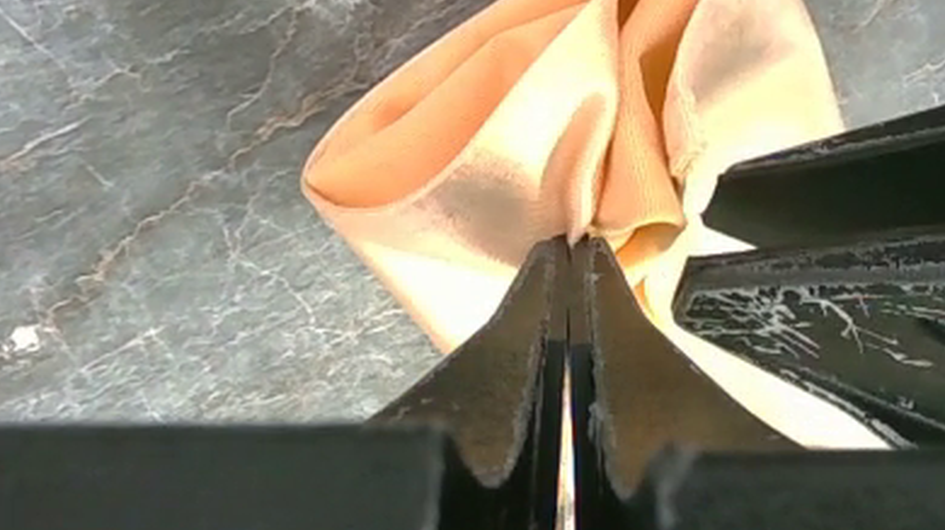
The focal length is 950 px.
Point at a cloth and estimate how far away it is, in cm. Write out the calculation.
Position in the image: (655, 61)
Opposite edges: (396, 294), (805, 13)
Size in pixels = √((805 − 396)² + (294 − 13)²) = 496 px
True size ≈ 8.5 cm
Distance from the camera = focal length × true size ÷ size in pixels = 950 × 8.5 ÷ 496 = 16.3 cm
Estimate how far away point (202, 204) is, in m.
0.155
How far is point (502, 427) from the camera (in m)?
0.080
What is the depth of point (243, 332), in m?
0.167
